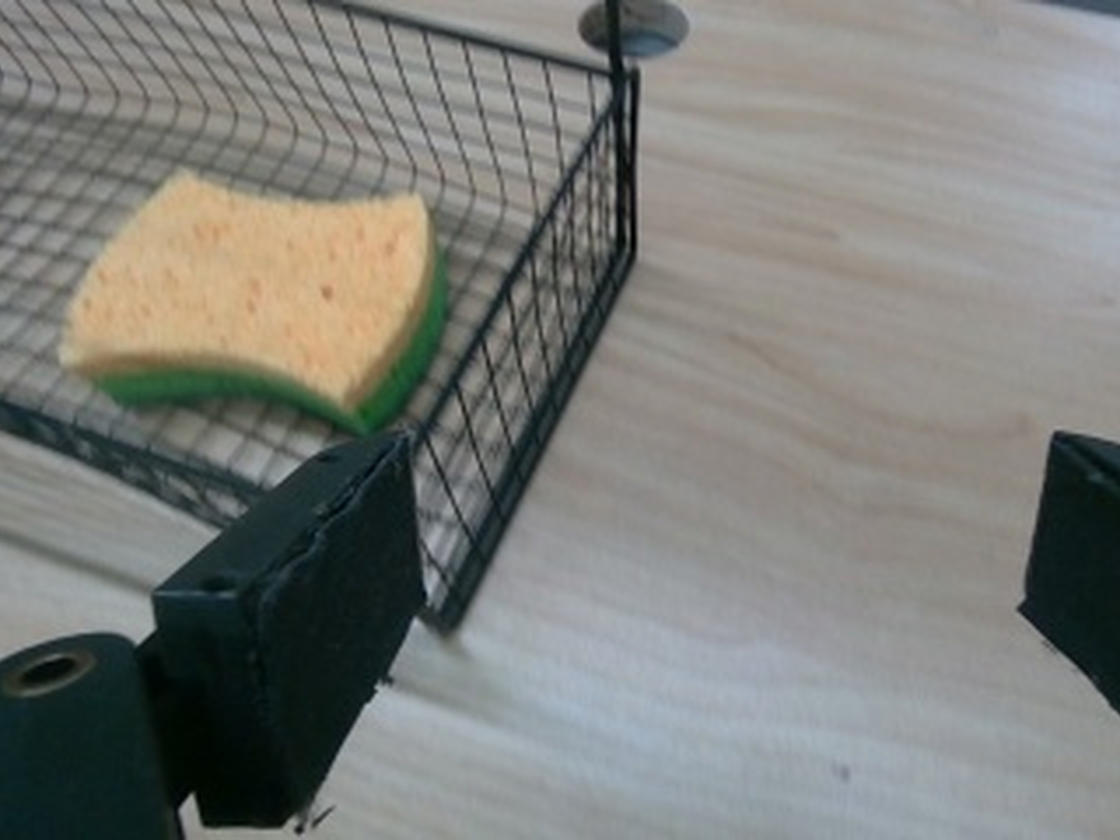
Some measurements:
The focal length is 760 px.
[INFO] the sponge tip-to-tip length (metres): 0.105
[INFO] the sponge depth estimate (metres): 0.220
